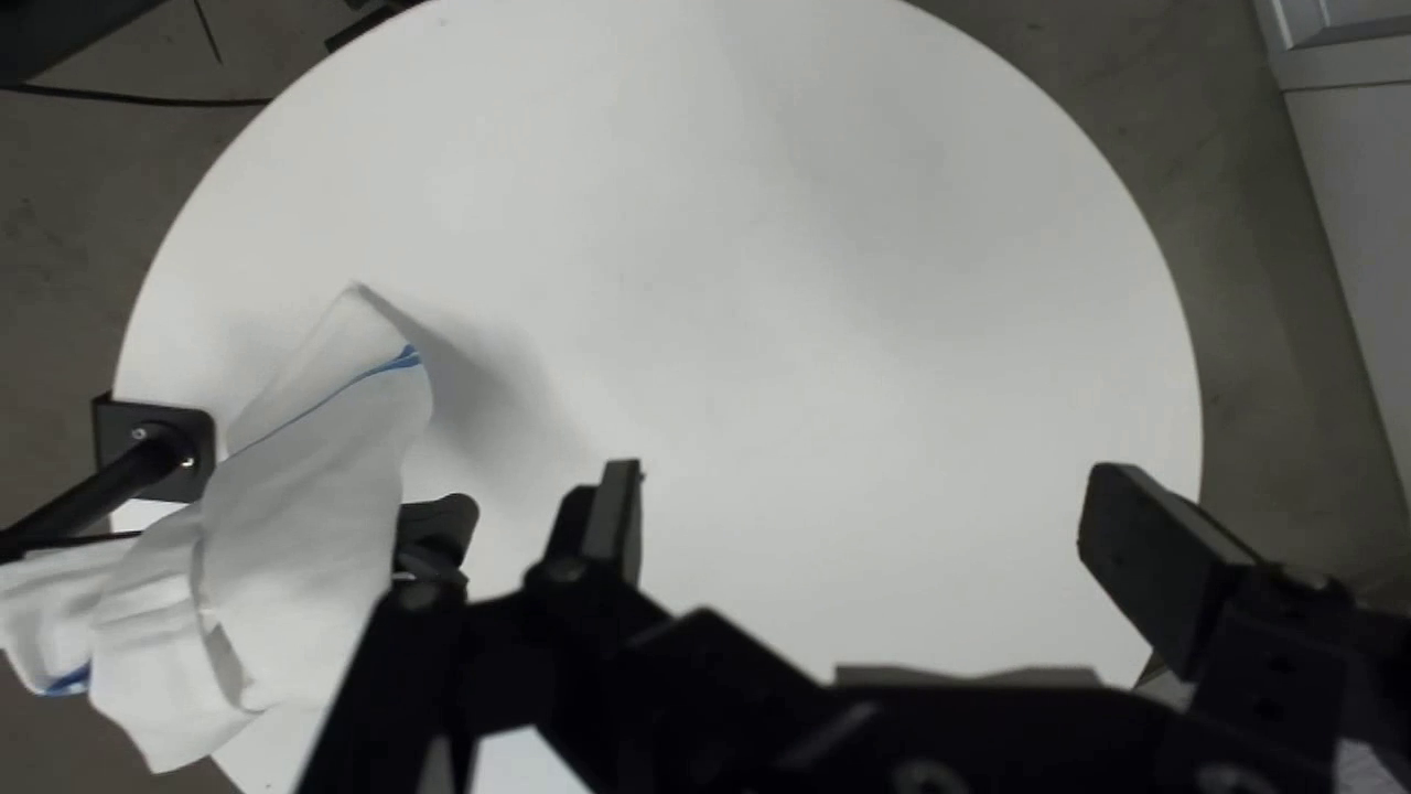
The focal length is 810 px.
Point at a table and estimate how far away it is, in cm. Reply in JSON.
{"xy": [771, 242], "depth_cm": 61.8}
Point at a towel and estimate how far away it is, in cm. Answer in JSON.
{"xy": [309, 530], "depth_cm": 41.5}
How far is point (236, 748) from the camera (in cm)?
68.9
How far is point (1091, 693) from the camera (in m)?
0.10
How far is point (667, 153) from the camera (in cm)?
59.6
